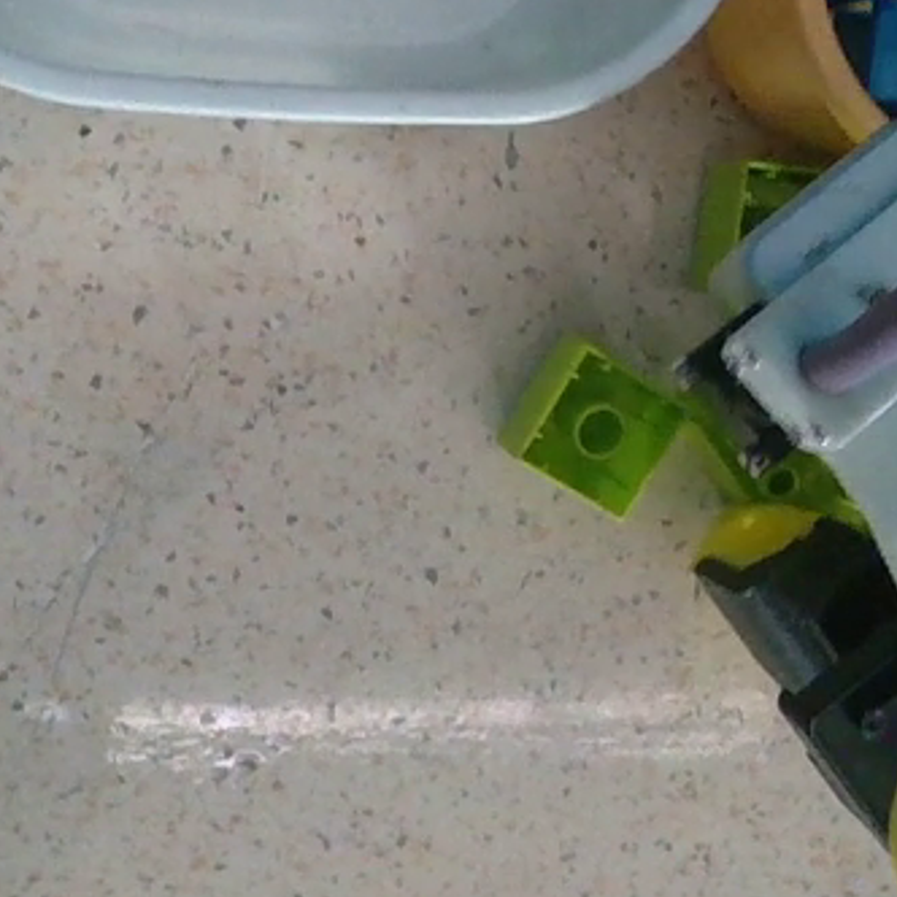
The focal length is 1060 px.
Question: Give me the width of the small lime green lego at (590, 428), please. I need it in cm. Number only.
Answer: 3.4

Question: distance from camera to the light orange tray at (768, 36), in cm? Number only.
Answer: 20.8

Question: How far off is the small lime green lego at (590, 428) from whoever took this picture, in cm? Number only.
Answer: 24.9

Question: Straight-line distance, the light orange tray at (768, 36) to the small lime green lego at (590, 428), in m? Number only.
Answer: 0.093

